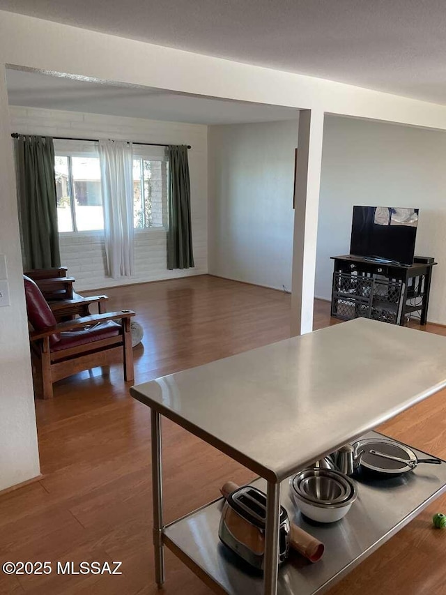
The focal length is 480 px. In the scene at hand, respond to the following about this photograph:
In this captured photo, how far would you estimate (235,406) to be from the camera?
4.87 ft

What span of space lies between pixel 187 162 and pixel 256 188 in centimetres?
117

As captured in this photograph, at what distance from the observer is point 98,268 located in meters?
6.76

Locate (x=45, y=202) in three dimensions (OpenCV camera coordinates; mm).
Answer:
(-2212, -1182, 5938)

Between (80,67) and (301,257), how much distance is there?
2011 mm

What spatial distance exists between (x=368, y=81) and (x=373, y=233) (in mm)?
2112

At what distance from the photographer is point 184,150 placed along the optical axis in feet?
23.5

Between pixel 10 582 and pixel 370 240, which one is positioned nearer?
pixel 10 582

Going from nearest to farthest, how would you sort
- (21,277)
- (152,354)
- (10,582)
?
(10,582), (21,277), (152,354)

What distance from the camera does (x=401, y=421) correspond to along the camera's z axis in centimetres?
310

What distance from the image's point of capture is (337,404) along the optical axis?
1472 millimetres

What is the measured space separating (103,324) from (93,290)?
10.4ft

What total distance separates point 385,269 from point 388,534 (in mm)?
3594

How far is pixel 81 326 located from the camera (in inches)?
136

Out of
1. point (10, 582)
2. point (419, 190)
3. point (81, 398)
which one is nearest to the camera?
point (10, 582)

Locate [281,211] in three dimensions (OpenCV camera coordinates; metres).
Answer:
(0.81, -1.21, 6.66)

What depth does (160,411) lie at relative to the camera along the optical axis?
151 centimetres

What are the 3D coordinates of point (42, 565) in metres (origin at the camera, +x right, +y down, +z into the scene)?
(-0.73, 1.08, 1.92)

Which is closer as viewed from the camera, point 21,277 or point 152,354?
point 21,277

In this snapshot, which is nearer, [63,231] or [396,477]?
[396,477]

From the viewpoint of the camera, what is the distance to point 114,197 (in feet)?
21.6

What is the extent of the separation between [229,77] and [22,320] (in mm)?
1802

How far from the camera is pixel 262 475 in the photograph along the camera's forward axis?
3.87ft
